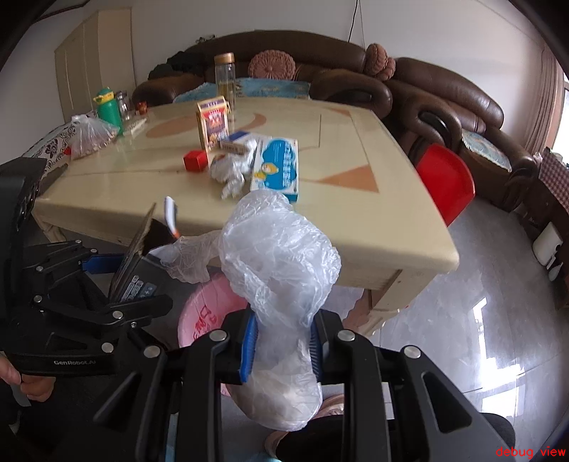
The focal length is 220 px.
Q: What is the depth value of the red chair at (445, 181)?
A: 46.8 cm
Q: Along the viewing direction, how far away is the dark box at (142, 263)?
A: 11.8 cm
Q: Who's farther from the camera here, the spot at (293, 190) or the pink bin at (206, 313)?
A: The pink bin at (206, 313)
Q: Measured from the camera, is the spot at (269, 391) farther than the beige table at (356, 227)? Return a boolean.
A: False
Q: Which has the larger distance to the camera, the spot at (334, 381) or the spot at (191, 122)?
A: The spot at (191, 122)
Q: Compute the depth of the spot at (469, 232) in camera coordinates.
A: 94.5 cm
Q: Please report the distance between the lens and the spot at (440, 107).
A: 87.7 cm
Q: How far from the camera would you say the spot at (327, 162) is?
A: 37.1 cm
